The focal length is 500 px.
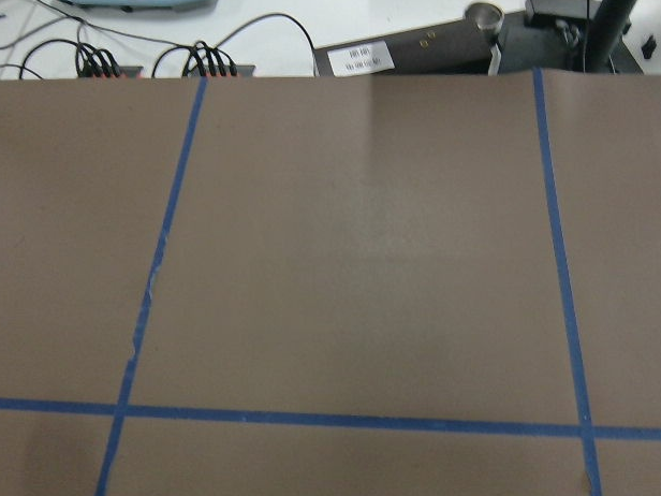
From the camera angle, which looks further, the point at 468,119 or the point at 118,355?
the point at 468,119

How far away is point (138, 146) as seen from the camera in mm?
574

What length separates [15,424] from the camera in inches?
17.58

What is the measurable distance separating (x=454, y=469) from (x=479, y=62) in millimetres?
494

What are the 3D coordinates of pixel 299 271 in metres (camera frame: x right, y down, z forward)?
(-0.030, 0.023, 0.491)

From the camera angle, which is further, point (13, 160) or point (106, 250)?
point (13, 160)

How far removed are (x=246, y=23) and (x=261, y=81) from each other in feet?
0.86

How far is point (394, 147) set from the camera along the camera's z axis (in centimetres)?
54.8

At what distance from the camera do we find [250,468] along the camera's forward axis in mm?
417

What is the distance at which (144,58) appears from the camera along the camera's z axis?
78.7cm

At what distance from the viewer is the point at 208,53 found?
67.7cm

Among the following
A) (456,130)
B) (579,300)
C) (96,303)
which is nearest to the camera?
(579,300)

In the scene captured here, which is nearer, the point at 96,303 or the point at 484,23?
the point at 96,303

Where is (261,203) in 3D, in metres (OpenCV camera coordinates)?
(-0.074, -0.047, 0.529)

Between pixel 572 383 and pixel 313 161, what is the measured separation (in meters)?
0.33

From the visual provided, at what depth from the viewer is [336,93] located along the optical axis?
58.7 cm

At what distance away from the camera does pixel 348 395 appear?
43.7 cm

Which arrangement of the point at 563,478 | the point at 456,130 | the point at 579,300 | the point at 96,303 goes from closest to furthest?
the point at 563,478 < the point at 579,300 < the point at 96,303 < the point at 456,130

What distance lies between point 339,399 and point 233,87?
39.0 cm

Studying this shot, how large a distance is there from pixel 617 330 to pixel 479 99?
289mm

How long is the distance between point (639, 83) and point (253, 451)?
570 millimetres

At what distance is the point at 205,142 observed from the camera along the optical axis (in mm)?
571

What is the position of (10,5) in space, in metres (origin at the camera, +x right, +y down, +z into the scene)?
(-0.560, -0.424, 0.866)
